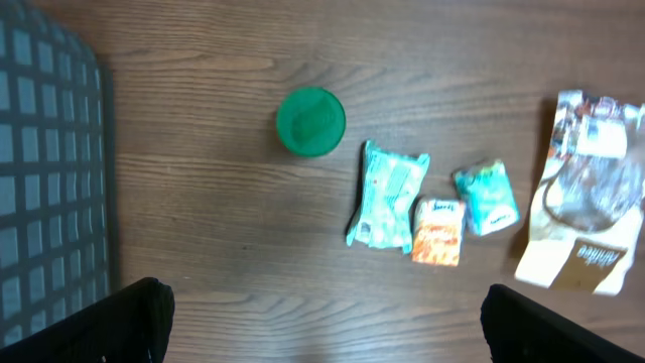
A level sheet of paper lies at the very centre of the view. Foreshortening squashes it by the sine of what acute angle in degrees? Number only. 86
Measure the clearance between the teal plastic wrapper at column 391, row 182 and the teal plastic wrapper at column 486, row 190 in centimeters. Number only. 4
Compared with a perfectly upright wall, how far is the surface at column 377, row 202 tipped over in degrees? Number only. 78
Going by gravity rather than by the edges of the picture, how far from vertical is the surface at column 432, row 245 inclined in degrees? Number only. 86
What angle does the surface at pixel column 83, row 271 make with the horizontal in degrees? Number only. 83
